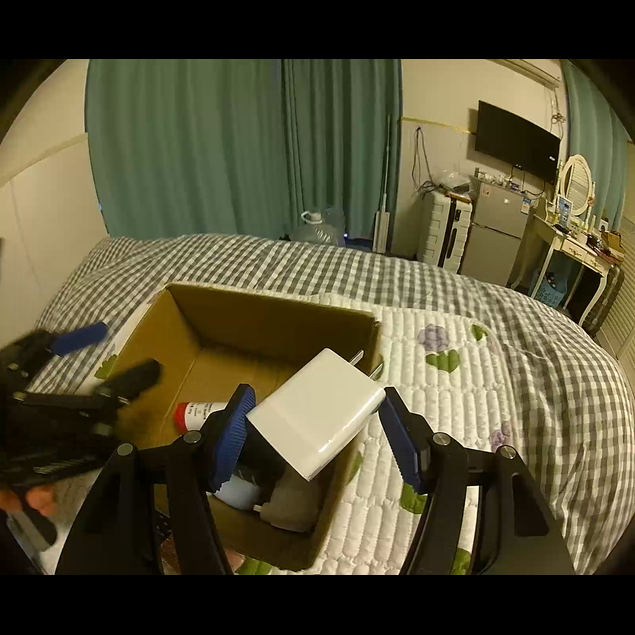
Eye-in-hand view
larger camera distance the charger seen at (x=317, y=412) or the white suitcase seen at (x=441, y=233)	The white suitcase
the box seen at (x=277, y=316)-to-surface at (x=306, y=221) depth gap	1160mm
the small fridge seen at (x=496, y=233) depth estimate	1198mm
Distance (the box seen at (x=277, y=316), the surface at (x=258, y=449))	117mm
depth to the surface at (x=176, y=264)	419mm
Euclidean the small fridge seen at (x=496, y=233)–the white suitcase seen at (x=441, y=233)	407mm
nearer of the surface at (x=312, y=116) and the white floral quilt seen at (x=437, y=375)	The white floral quilt seen at (x=437, y=375)
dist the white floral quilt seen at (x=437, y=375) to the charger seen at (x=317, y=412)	211mm
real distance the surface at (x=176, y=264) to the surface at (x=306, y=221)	1103mm
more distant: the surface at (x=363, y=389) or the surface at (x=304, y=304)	The surface at (x=304, y=304)
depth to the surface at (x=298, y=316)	208mm
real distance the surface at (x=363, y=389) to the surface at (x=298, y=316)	119mm
